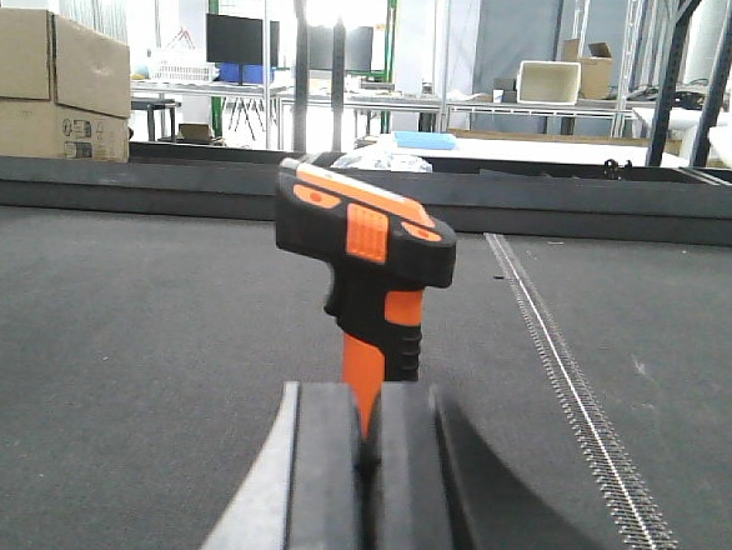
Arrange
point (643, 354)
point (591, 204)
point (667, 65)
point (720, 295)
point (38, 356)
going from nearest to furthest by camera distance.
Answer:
point (38, 356) < point (643, 354) < point (720, 295) < point (591, 204) < point (667, 65)

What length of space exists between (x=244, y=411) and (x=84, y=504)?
0.122 metres

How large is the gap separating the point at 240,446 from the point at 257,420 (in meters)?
0.031

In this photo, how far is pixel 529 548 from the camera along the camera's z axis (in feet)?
0.259

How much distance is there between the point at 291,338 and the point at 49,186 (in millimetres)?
612

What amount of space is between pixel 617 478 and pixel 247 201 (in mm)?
698

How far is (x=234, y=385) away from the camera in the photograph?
1.577ft

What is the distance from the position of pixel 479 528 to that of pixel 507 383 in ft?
1.432

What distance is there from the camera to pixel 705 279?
769 mm

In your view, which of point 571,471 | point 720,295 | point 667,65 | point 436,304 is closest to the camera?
point 571,471

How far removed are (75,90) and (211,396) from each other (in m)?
0.762

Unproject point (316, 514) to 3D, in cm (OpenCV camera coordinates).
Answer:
(-0.7, 3.4, 8.8)

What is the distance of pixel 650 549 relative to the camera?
335 mm

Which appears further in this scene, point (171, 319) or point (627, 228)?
point (627, 228)

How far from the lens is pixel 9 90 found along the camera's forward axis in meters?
0.947

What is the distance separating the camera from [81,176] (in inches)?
37.54

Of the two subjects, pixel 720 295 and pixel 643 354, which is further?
pixel 720 295

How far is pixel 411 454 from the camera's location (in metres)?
0.104

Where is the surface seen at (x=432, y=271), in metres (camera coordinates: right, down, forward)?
(0.035, -0.002, 0.319)

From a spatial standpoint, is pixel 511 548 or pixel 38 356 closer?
pixel 511 548

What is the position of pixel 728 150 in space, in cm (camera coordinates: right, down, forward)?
(86.8, -29.8, 148.8)

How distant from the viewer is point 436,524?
9.1 centimetres

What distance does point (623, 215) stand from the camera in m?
0.924
